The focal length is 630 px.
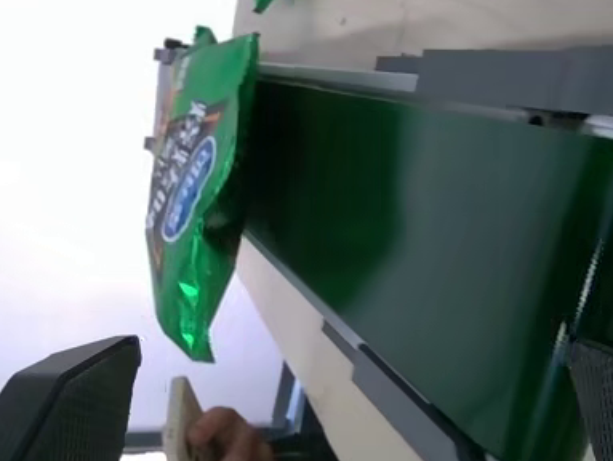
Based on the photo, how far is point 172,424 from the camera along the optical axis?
1.502 ft

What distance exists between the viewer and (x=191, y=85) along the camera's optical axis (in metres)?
0.322

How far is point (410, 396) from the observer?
0.161 meters

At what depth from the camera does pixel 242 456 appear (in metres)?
0.502

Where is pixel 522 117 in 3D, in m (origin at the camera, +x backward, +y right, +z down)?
(-0.132, 0.044, -0.023)

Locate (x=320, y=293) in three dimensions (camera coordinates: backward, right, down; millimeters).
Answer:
(-225, 5, 23)

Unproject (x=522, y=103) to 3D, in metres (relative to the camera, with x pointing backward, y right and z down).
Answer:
(-0.126, 0.042, -0.025)

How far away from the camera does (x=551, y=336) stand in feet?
0.387

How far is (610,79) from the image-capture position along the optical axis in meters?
0.108

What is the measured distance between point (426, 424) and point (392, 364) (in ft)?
0.083

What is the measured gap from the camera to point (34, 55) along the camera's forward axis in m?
0.835

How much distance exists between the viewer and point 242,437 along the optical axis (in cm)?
51.3

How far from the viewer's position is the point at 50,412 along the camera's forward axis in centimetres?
6.7
